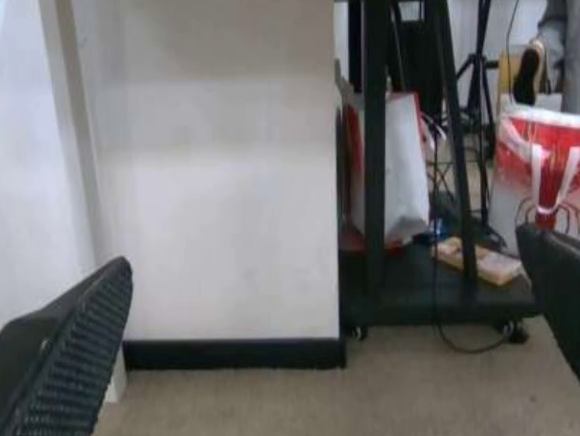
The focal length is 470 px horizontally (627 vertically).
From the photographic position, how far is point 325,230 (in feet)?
2.832

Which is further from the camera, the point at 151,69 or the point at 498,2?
the point at 498,2

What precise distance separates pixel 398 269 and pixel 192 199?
49.2 cm

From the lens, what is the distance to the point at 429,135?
1219 mm

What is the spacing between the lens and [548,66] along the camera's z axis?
6.062ft

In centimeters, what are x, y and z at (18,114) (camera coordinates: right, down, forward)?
(-48.9, -14.0, 84.0)

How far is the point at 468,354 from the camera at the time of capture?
0.938 metres

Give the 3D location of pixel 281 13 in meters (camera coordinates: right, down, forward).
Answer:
(-0.012, -0.254, 0.781)

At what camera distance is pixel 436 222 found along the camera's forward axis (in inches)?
49.41

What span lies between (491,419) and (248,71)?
59.6 cm

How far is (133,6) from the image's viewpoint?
78.6 centimetres

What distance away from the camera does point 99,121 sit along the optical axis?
0.832m

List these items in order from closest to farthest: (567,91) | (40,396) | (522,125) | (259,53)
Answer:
(40,396)
(259,53)
(522,125)
(567,91)

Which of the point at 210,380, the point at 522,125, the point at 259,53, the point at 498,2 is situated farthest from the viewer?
the point at 498,2

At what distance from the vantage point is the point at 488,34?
268.6 centimetres

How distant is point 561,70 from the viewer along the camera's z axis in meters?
1.858

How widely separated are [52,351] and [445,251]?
1110 mm

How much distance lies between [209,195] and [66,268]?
1.015 ft

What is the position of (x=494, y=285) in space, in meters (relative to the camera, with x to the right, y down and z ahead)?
(0.434, 0.108, 0.998)

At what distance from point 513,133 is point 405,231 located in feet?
1.350

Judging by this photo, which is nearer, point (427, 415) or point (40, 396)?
point (40, 396)

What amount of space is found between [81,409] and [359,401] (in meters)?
0.789

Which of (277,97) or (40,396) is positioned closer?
(40,396)
